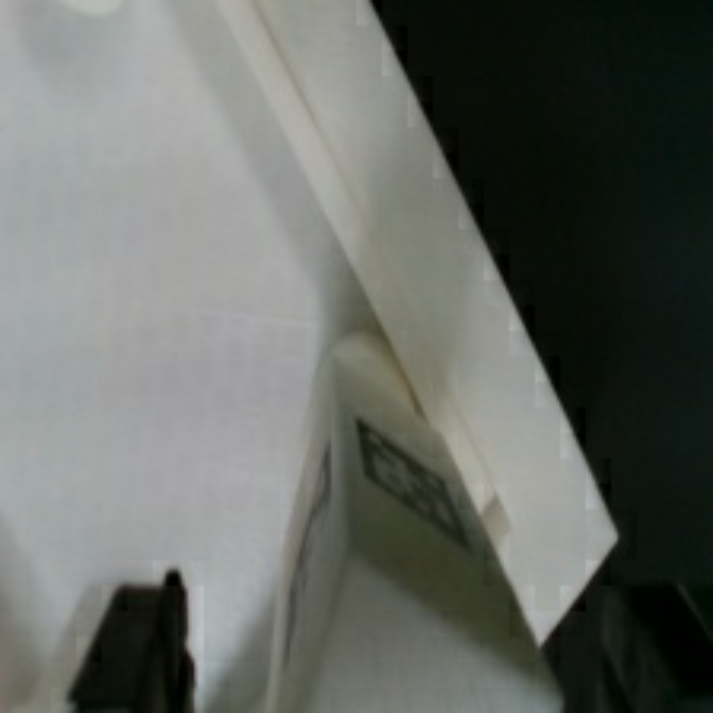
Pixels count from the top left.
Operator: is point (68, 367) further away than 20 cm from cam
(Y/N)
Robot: N
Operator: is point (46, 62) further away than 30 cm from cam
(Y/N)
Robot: N
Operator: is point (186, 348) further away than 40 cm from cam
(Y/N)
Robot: N
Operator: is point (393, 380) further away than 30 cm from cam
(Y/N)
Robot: N
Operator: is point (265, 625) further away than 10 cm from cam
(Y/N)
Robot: Y
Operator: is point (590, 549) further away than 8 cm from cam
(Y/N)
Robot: Y
